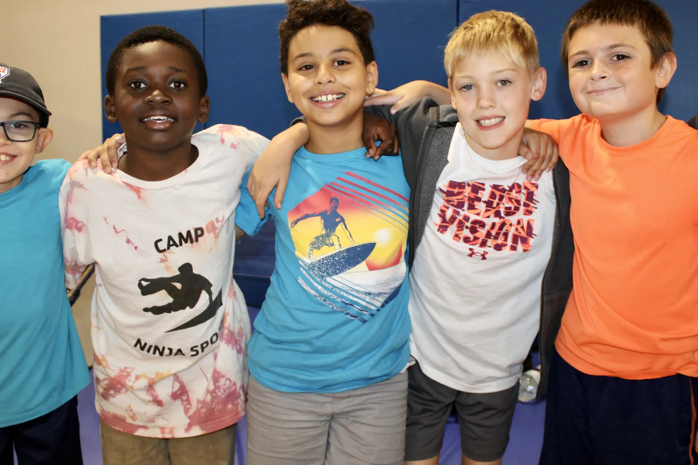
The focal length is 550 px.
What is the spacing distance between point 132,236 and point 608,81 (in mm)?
1157

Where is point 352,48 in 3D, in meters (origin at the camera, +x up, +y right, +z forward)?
(0.46, 0.01, 1.38)

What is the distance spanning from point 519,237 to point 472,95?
1.18 feet

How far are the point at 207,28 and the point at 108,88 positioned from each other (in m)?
2.24

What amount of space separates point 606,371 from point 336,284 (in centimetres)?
66

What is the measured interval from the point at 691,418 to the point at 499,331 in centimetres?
46

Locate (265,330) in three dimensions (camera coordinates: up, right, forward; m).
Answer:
(-0.24, -0.20, 1.35)

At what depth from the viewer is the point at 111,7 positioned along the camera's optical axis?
3.74 meters

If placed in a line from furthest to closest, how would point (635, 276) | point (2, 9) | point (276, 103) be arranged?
point (2, 9)
point (276, 103)
point (635, 276)

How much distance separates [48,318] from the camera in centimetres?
137

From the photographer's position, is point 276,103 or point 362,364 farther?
point 276,103

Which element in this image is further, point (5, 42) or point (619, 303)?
point (5, 42)

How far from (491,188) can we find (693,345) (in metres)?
0.57

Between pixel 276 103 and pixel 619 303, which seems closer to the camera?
pixel 619 303

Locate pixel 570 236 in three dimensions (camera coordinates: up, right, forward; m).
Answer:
(-0.01, 0.54, 1.36)

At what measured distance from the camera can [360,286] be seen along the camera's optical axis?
4.28 feet

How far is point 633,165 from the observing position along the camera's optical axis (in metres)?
1.27

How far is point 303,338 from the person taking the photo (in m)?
1.29

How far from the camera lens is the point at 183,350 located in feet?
4.36

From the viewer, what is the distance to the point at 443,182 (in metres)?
1.36

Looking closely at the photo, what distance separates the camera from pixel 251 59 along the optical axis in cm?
332

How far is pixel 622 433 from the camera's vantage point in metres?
1.28

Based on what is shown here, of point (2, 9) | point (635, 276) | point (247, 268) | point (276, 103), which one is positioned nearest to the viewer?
point (635, 276)
